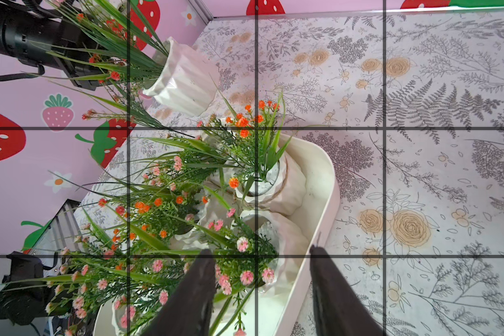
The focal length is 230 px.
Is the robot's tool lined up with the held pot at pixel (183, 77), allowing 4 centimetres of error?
No
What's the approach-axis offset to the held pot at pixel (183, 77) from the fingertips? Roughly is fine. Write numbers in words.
Twenty-two centimetres
